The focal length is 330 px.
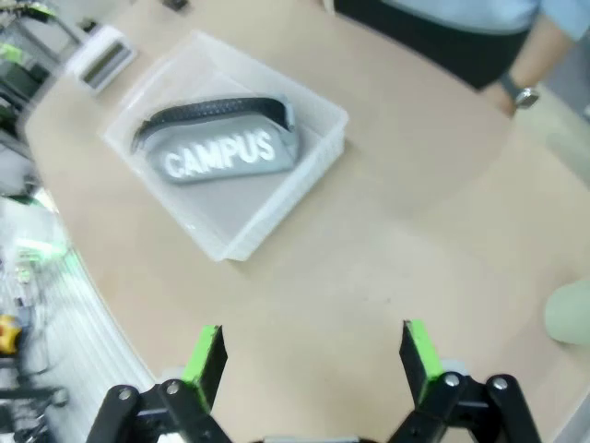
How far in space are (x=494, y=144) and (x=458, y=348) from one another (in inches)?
10.30

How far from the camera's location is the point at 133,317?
425 mm

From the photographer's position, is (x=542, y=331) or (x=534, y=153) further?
(x=534, y=153)

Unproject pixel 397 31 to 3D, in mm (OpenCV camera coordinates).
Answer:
(165, -320, 454)

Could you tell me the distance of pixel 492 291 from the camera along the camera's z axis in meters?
0.330

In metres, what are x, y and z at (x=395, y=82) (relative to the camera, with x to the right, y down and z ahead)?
(0.141, -0.208, 0.425)

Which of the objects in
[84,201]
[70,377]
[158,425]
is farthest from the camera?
[70,377]

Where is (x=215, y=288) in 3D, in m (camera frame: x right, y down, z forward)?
(-0.102, 0.075, 0.407)

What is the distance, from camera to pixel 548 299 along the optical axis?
309 mm

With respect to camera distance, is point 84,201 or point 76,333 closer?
point 84,201

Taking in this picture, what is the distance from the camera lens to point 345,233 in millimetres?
388

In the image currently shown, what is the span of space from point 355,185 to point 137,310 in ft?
1.131

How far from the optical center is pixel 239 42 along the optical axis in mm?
508

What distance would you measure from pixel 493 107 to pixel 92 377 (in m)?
0.884

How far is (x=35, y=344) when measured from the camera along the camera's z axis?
2.017ft

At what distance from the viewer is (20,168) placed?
158.4cm

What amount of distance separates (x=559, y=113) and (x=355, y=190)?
1.478 metres

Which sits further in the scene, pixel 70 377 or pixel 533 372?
pixel 70 377

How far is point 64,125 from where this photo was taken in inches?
22.74

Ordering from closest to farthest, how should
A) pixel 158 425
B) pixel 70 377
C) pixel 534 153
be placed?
pixel 158 425
pixel 534 153
pixel 70 377

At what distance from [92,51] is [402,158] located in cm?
62.3

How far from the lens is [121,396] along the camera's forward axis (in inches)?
3.33

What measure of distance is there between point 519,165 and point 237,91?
1.374 feet
